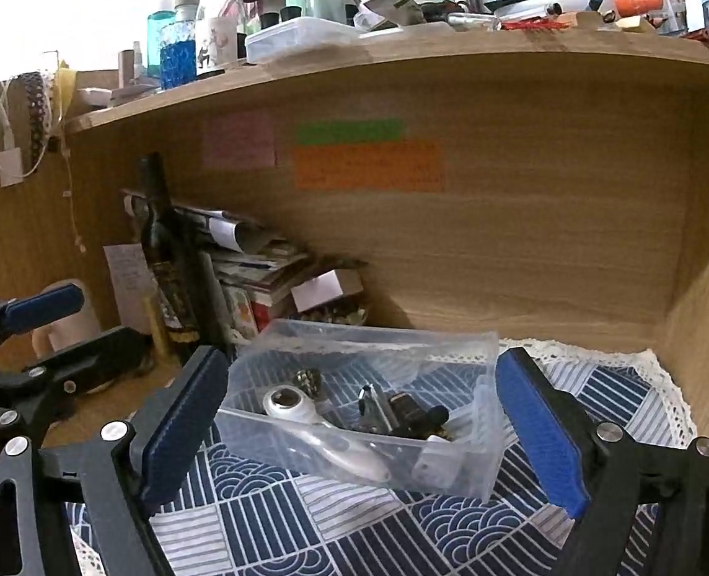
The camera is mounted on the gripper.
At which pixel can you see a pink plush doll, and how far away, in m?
Not in frame.

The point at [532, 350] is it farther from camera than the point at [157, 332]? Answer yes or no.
No.

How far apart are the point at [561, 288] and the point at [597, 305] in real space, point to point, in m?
0.056 m.

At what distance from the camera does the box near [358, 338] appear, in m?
0.450 m.

